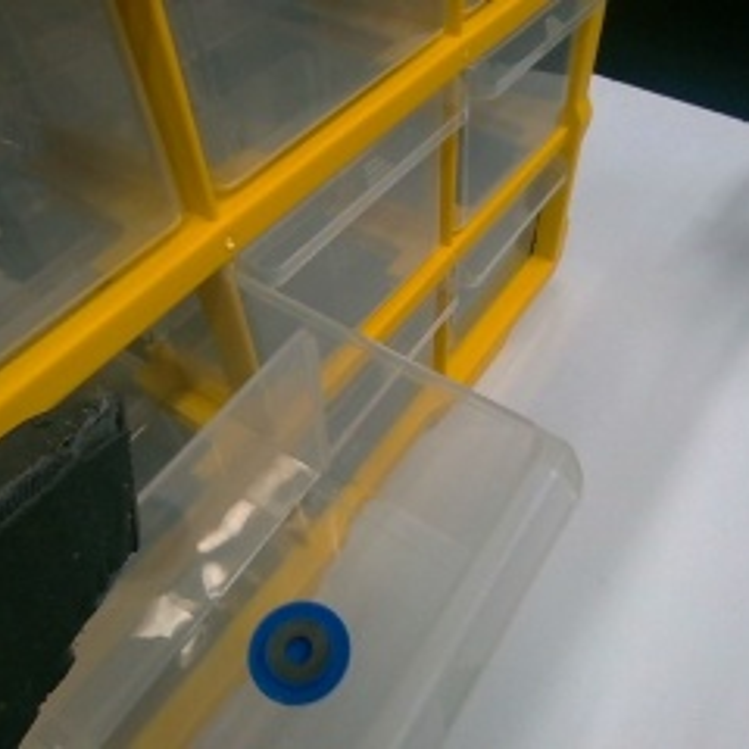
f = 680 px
Could you tell me whether the small blue washer would fit into a gap 7 centimeters wide?
Answer: yes
How far off is the small blue washer from whoever took this picture (centimetres)?
Answer: 19.4 centimeters
